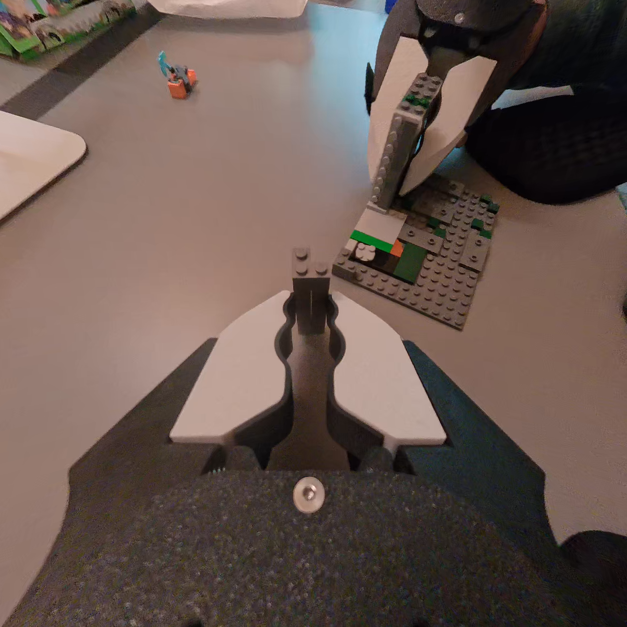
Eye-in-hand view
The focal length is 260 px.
Question: I'm trying to figure out if the spot at x=218, y=47 or the spot at x=621, y=545 is closer to the camera. Which?
Answer: spot at x=621, y=545

Question: In this image, which is closer: the spot at x=390, y=369 or the spot at x=344, y=73?
Answer: spot at x=390, y=369

Question: The spot at x=586, y=354 vs the spot at x=616, y=243: is the first one nearer the camera? Answer yes or no.
Answer: Yes.

Question: How far into the scene is the spot at x=269, y=439, counting from the camera, in cm?
Answer: 7.1

Question: Give the 3D distance separating the spot at x=390, y=369 and the spot at x=586, y=354. Use cm.
Answer: 18.4

